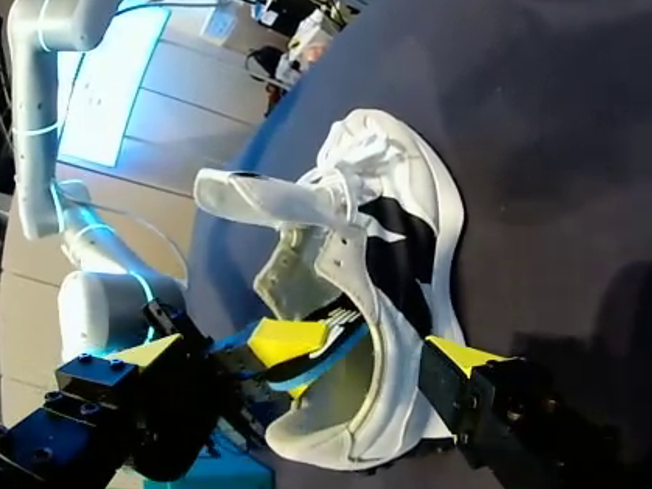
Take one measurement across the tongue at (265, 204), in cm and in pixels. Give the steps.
Real size ≈ 2.4 cm
Endpoints: (262, 224), (269, 178)
Size in pixels = √((269 − 262)² + (224 − 178)²) = 47 px
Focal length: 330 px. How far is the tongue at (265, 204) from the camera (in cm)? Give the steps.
Depth = focal length × real size ÷ size in pixels = 330 × 2.4 ÷ 47 = 16.9 cm
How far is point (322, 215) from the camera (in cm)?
18.1
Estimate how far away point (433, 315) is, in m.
0.189
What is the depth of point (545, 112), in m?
0.176
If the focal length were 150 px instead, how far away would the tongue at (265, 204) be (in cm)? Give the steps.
Depth = focal length × real size ÷ size in pixels = 150 × 2.4 ÷ 47 = 7.7 cm
